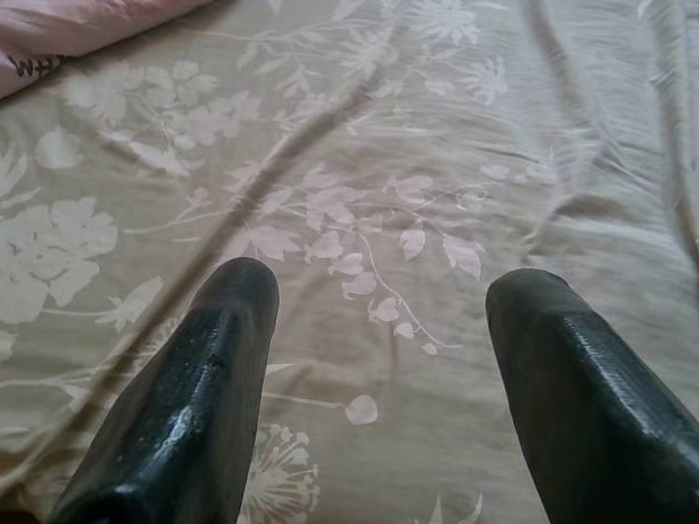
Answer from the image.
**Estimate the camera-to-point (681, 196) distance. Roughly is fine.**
38 cm

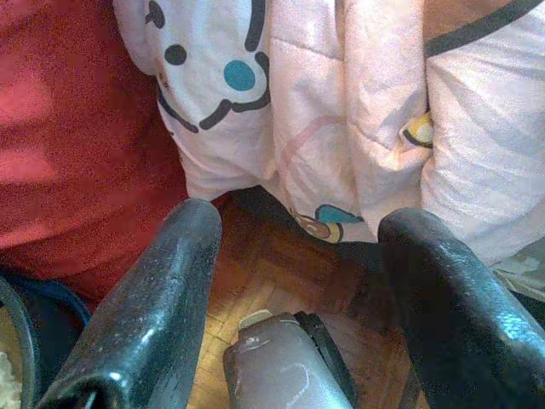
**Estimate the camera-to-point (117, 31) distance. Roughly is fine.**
31 cm

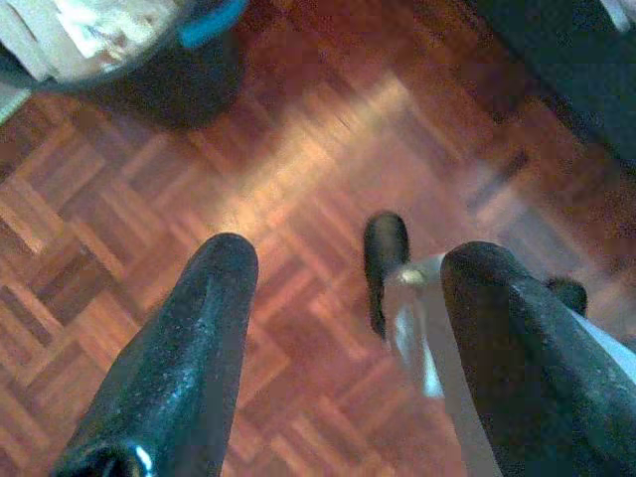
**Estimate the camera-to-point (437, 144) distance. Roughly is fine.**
62 cm

